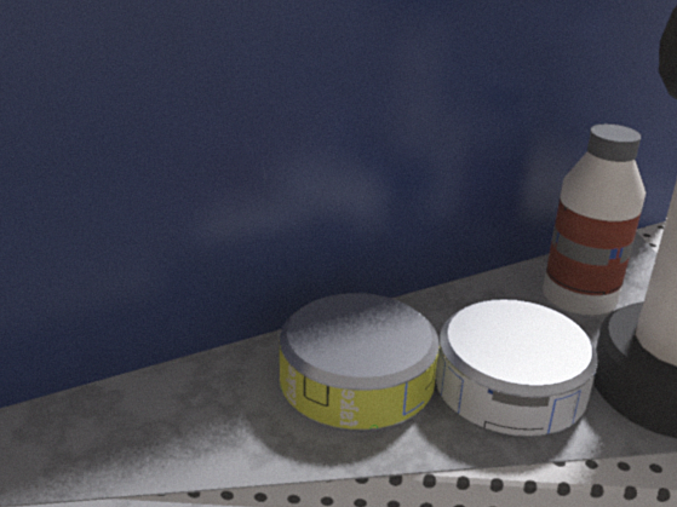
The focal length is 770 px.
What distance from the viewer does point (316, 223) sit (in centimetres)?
44.8

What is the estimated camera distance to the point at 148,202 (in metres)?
0.39

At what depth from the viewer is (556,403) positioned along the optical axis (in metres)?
0.38

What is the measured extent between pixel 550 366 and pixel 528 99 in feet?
0.60

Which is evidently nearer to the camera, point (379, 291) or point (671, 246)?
point (671, 246)

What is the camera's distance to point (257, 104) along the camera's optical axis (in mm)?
396

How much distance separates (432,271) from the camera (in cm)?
51.3

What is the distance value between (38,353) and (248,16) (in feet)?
0.65

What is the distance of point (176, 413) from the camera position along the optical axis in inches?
15.90

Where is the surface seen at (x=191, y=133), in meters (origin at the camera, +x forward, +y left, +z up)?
(0.387, 0.072, 0.059)

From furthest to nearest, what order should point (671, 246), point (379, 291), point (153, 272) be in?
point (379, 291) > point (153, 272) > point (671, 246)

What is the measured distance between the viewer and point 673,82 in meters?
0.36

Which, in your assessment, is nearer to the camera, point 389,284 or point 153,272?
point 153,272

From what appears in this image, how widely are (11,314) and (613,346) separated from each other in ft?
1.01

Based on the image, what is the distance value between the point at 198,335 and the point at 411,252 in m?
0.14

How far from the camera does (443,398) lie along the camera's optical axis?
1.342 ft

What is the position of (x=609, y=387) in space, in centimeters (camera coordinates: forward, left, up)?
(40.7, -14.7, -7.3)
